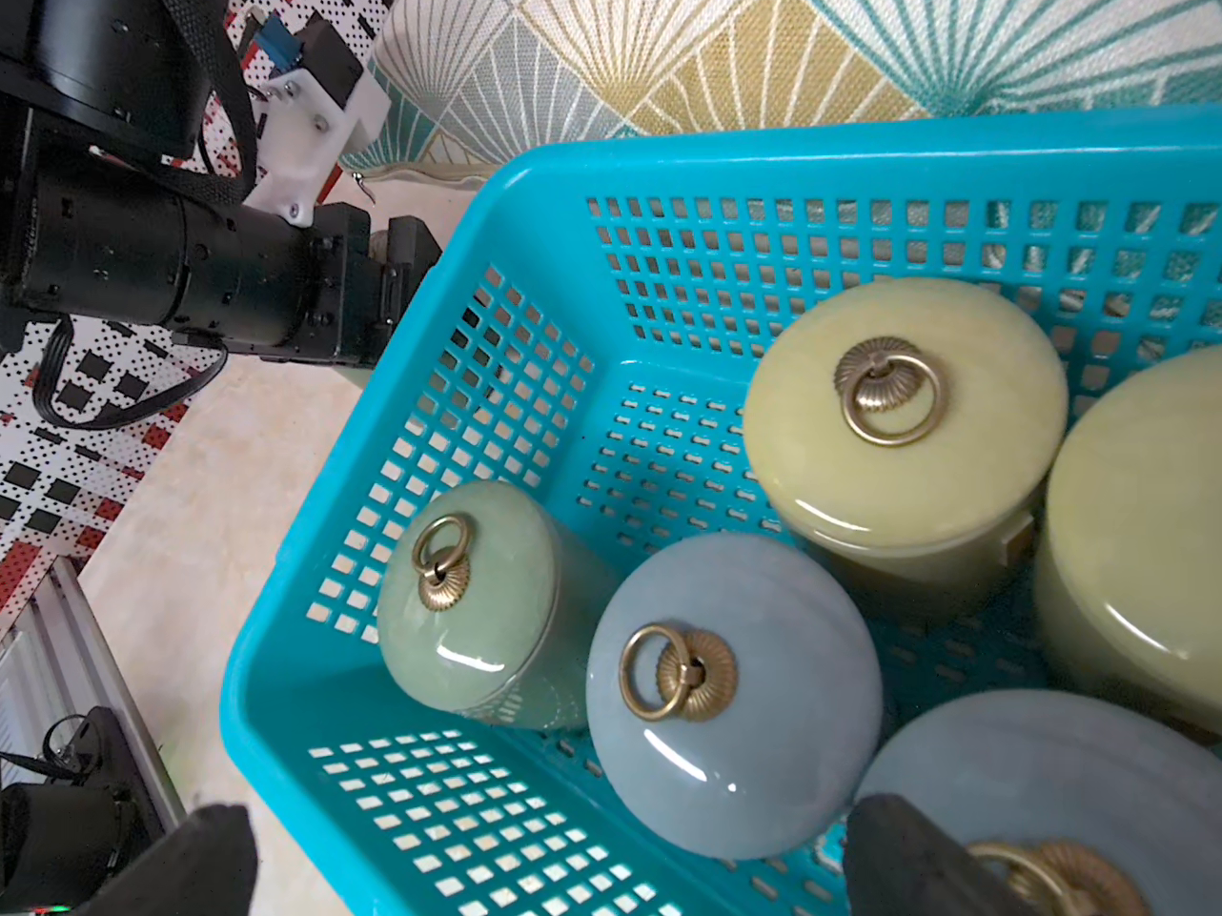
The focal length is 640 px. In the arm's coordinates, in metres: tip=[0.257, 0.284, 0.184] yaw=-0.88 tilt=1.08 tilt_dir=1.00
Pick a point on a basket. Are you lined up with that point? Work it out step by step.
Basket: at (1168, 228)
Spot straight below the gripper: (782, 883)
Gap right in the image: about 0.139 m
Gap up in the image: about 0.133 m
Image right, in the arm's axes = (cos(yaw), sin(yaw)) = (cos(-0.88), sin(-0.88)) = (0.637, -0.771)
Image up, in the arm's axes = (-sin(yaw), cos(yaw)) = (0.771, 0.637)
Move = gap right * image right + gap up * image up = 0.139 * (0.637, -0.771) + 0.133 * (0.771, 0.637) = (0.191, -0.022) m
Target = tip + move = (0.257, 0.284) + (0.191, -0.022) = (0.448, 0.262) m
Distance to move = sqrt(0.191^2 + (-0.022)^2) = 0.192 m
Lined up (within 0.02 m)? 0.192 >= 0.02, so no
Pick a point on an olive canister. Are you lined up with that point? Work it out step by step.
Olive canister: at (907, 403)
Spot straight below the gripper: (782, 883)
Gap right in the image: about 0.070 m
Gap up in the image: about 0.100 m
Image right, in the arm's axes = (cos(yaw), sin(yaw)) = (cos(-0.88), sin(-0.88)) = (0.637, -0.771)
Image up, in the arm's axes = (-sin(yaw), cos(yaw)) = (0.771, 0.637)
Move = gap right * image right + gap up * image up = 0.070 * (0.637, -0.771) + 0.100 * (0.771, 0.637) = (0.122, 0.010) m
Target = tip + move = (0.257, 0.284) + (0.122, 0.010) = (0.379, 0.294) m
Distance to move = sqrt(0.122^2 + 0.010^2) = 0.122 m
Lined up (within 0.02 m)? 0.122 >= 0.02, so no
